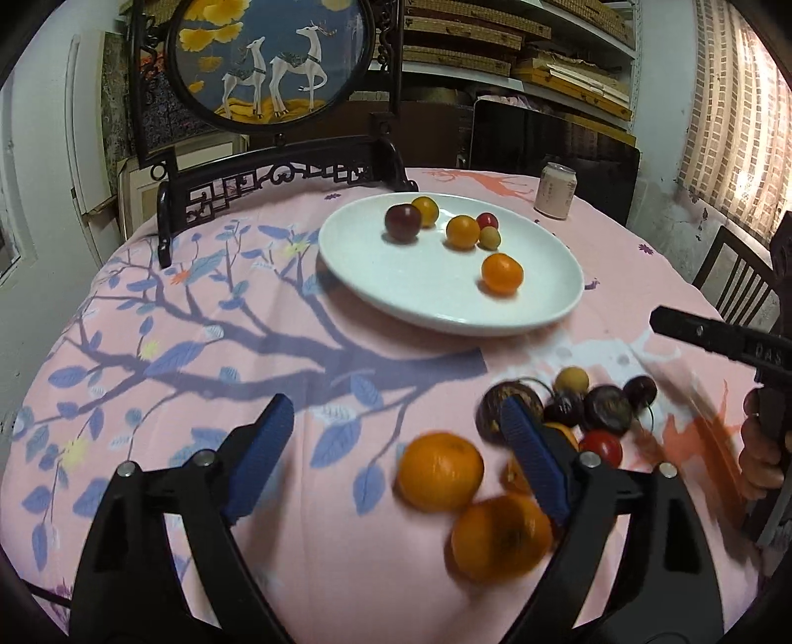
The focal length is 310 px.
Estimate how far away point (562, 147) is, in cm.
100.8
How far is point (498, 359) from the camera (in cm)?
20.9
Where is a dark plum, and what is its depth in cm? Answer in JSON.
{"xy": [404, 222], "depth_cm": 30.2}
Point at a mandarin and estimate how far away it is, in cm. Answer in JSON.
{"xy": [503, 273], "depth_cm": 24.6}
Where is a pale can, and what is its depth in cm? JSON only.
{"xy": [557, 197], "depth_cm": 43.1}
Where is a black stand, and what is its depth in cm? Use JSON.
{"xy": [277, 65], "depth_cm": 28.3}
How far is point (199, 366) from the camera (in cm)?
18.5
